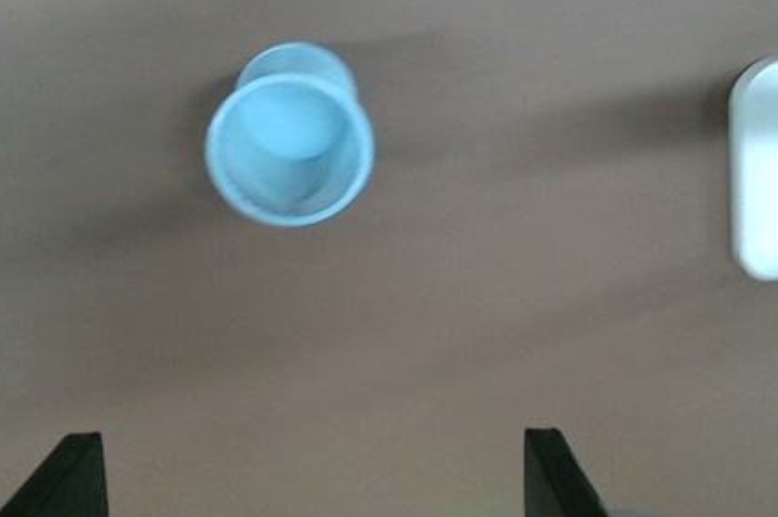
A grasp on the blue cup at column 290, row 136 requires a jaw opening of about 9.1cm.
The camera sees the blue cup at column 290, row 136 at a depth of 47.7cm.
